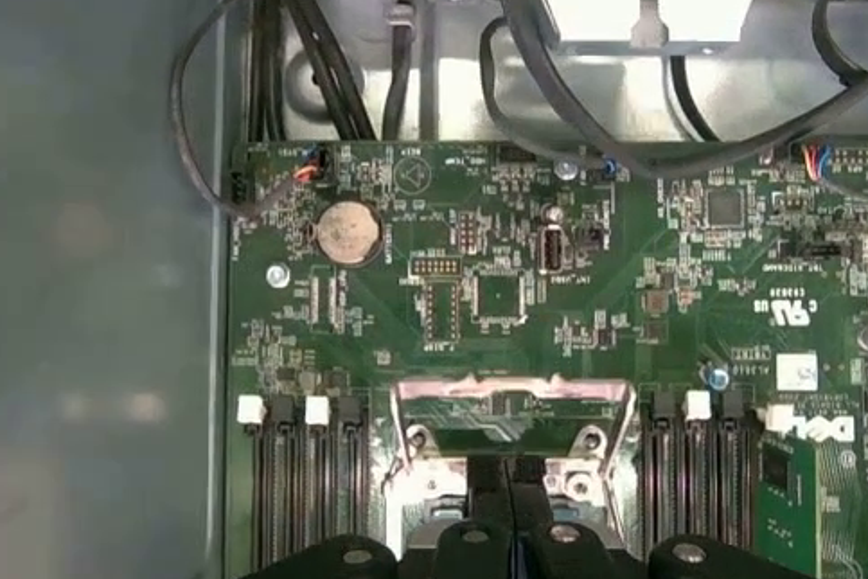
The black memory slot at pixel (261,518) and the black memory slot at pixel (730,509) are 15 centimeters apart.
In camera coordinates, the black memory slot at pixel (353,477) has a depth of 23 centimeters.
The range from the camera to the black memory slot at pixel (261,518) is 23 centimeters.
